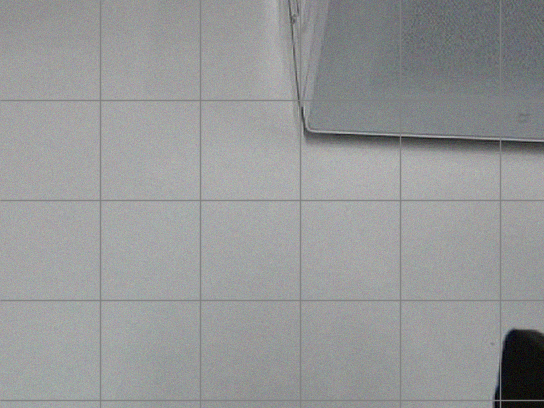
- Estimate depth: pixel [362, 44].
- 46.3 cm
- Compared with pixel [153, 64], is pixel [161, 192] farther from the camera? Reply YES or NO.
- NO
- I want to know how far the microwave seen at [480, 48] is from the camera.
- 47.6 cm
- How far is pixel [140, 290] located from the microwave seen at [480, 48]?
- 30.0 cm
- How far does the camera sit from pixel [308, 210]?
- 48.7 cm
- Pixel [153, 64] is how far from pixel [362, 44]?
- 22.4 cm
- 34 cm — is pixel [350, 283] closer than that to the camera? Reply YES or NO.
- NO
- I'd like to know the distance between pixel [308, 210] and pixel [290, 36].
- 23.8 cm
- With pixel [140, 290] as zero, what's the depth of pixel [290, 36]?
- 22.6 cm
